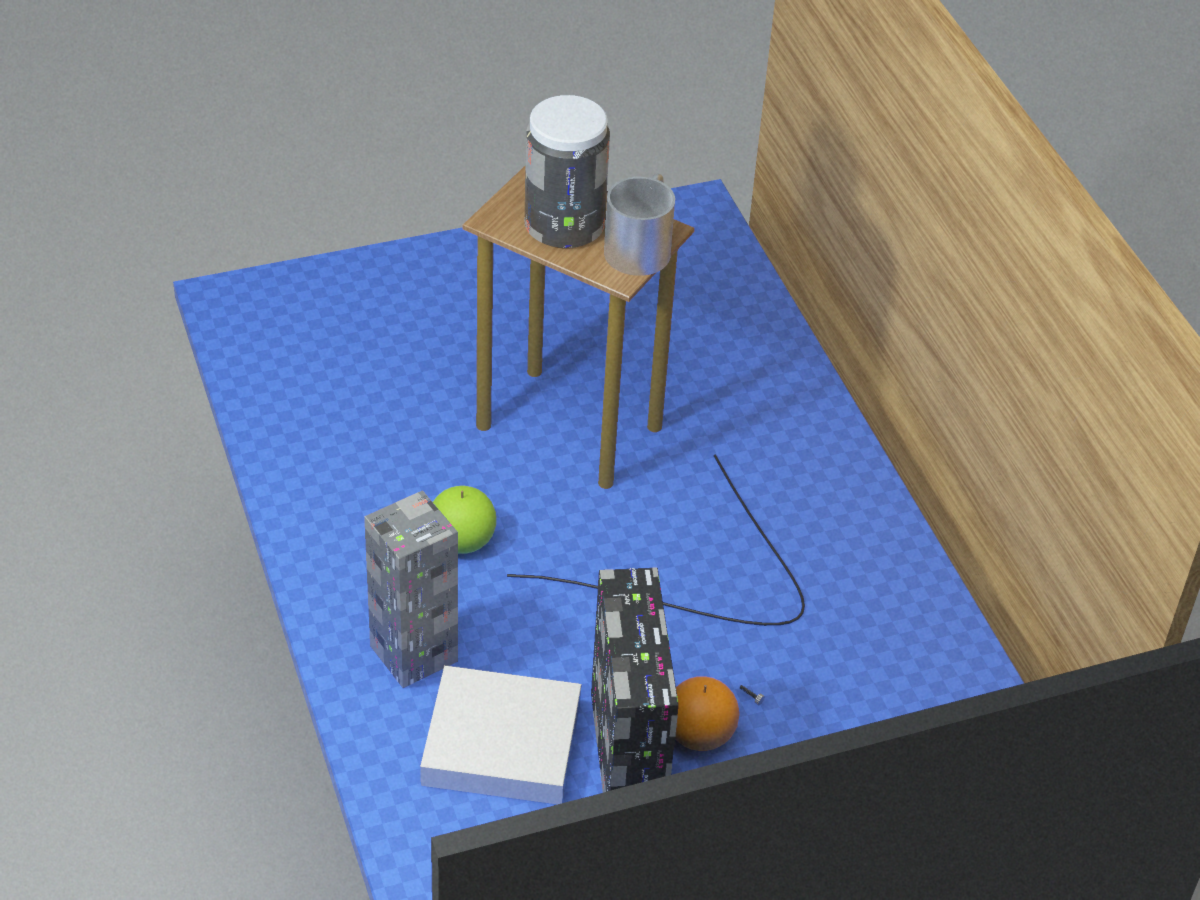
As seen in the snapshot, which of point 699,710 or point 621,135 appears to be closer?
point 699,710

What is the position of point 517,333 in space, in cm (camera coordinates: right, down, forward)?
(-10.3, -14.5, 282.7)

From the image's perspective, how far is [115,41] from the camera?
4518mm

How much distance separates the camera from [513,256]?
115.35 inches

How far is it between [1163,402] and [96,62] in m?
2.853

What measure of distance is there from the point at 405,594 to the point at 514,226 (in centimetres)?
44.0

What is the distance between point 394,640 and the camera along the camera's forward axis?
238.7 cm

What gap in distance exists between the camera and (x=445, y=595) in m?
2.363

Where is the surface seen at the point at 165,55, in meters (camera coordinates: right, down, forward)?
(-0.860, -0.781, 4.493)

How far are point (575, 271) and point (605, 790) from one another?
55.5 cm

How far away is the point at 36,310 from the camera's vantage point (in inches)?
155.68

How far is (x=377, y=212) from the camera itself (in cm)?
418.1

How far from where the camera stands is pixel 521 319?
284.6 centimetres

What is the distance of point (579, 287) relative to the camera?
2.893 m

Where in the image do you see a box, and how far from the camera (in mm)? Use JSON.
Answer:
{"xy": [501, 735], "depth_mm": 2345}

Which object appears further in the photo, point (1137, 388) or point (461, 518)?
point (461, 518)

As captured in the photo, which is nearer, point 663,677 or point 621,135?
point 663,677

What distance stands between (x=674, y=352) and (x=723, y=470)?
21.2cm
